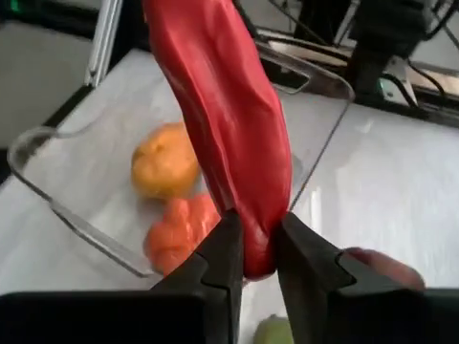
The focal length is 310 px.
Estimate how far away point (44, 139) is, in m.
0.334
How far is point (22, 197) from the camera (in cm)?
28.4
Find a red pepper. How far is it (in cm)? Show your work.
Position in the image: (204, 49)
Edges: (192, 143), (280, 106)
Apparent size = √((280 - 192)² + (143 - 106)²) = 95 px
True size ≈ 3.4 cm
Distance from the camera = focal length · true size / apparent size = 310 · 3.4 / 95 = 11.1 cm
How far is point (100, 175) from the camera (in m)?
0.313
